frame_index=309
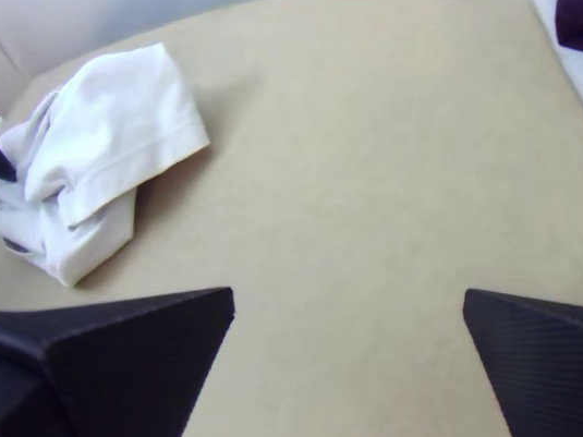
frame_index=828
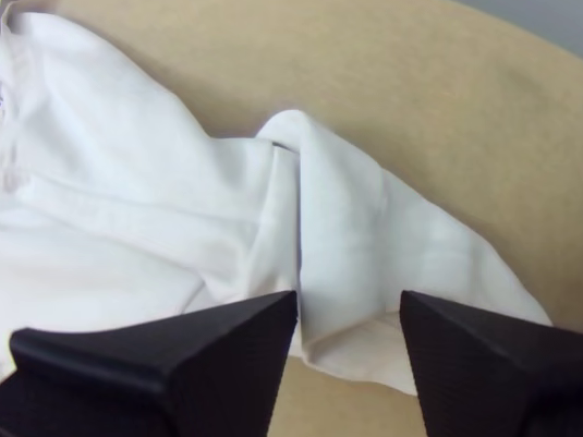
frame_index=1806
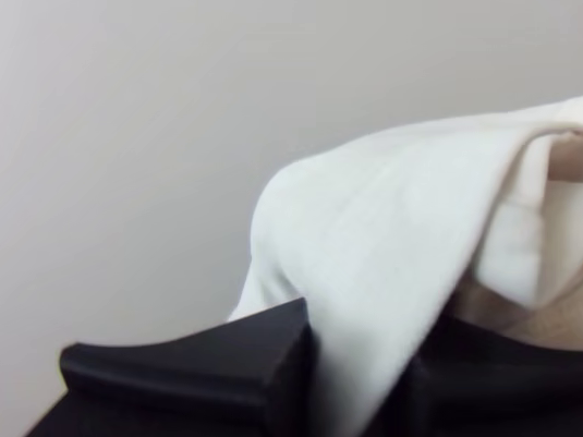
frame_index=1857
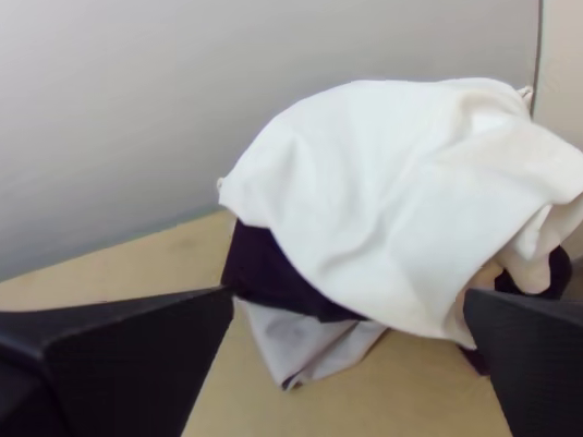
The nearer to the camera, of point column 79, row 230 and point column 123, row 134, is point column 123, row 134.
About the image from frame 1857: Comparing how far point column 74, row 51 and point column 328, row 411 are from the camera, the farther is point column 74, row 51.
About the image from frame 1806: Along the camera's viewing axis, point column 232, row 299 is 14.0in out.
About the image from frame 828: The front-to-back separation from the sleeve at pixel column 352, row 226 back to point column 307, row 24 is 2.4in.
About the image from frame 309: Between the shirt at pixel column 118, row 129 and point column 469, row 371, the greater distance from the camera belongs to the shirt at pixel column 118, row 129.
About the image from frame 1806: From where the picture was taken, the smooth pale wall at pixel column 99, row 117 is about 10.7in away.
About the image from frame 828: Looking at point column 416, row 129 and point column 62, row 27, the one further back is point column 62, row 27.
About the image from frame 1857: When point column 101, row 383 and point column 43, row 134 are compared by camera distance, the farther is point column 43, row 134.
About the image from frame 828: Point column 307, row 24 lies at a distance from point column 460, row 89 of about 3.5in.
